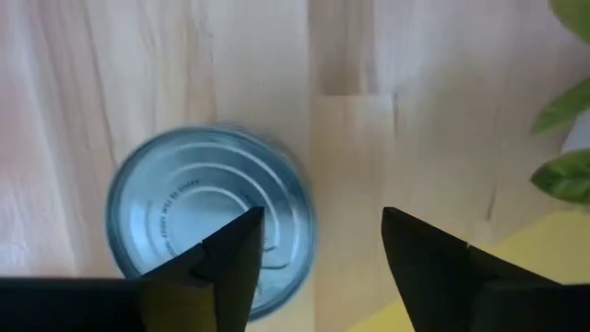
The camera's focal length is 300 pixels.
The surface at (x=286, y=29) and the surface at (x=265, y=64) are 1.7 cm apart.
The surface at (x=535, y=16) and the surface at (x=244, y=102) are 12.9 cm apart.
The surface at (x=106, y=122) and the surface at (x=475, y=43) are 17.3 cm apart.
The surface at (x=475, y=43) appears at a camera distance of 12.7 cm.
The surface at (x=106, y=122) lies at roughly 14.5 cm from the camera.
